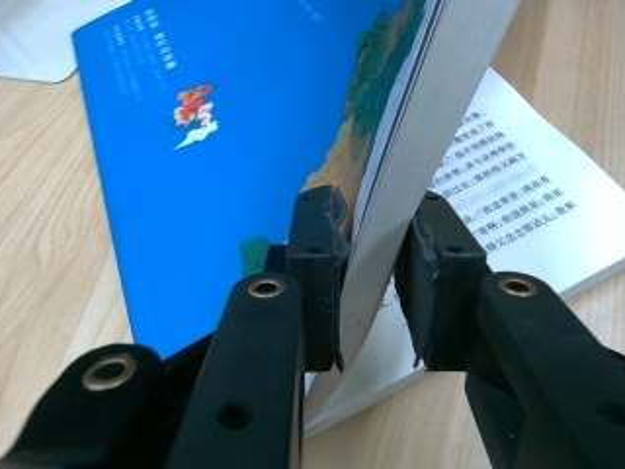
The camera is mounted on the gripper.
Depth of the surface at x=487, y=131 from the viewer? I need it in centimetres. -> 18.1
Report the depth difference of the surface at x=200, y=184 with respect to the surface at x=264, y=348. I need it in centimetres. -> 12.2
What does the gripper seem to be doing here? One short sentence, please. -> It seems to be gripping part of an open book, perhaps to turn its pages or close it.
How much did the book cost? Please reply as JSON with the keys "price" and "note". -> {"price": null, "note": "The price can't be told from the photo."}
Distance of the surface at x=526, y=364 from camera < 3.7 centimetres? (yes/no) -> No
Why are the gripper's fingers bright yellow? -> They aren't yellow; they're black.
